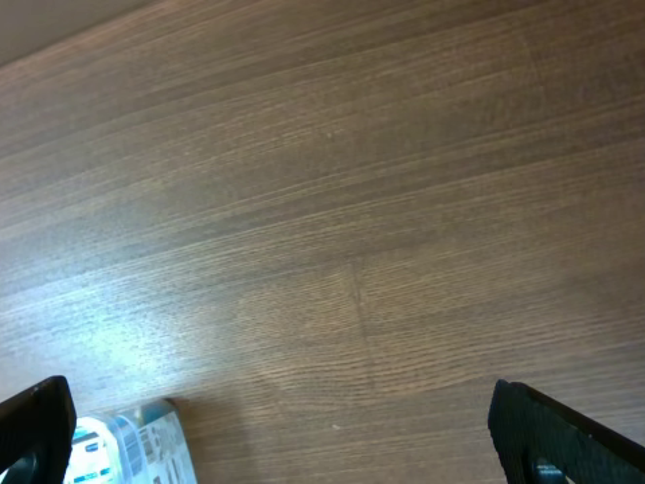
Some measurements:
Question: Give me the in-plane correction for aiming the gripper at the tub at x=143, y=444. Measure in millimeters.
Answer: 99 to the left, then 168 down

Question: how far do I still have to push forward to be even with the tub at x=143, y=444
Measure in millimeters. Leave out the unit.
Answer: 130

